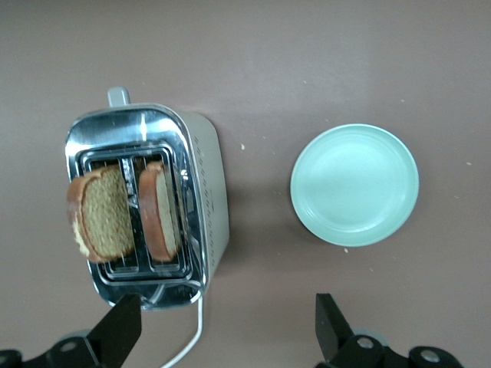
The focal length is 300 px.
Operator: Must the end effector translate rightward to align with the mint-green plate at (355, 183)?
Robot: Yes
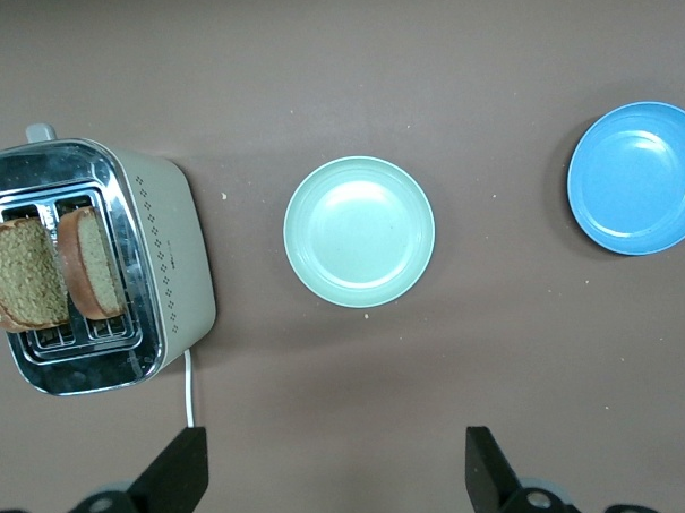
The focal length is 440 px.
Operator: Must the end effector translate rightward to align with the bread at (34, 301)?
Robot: No
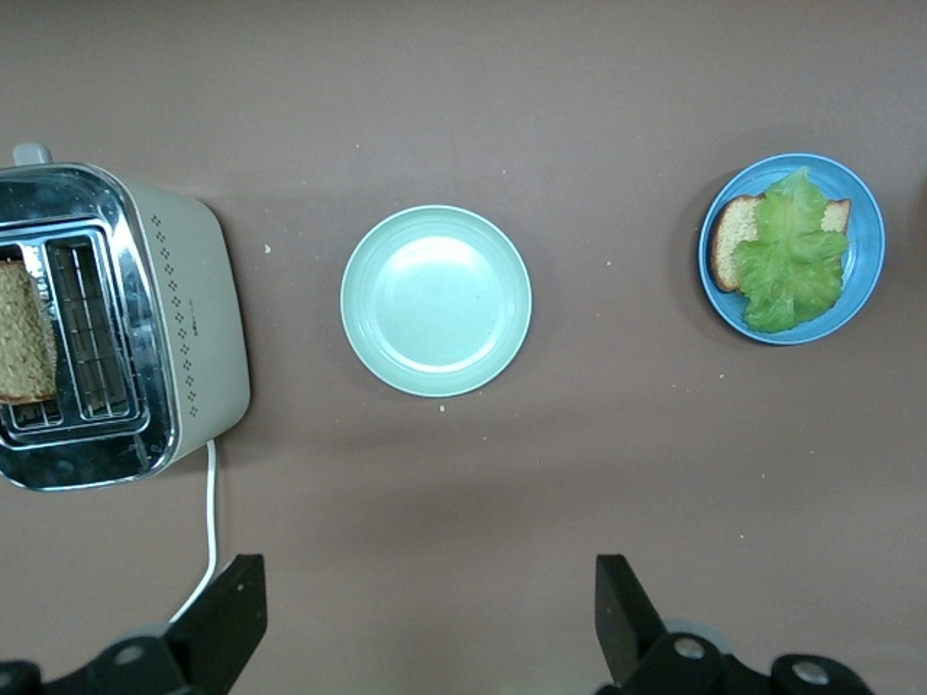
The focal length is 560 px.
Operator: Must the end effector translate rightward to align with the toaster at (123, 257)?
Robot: No
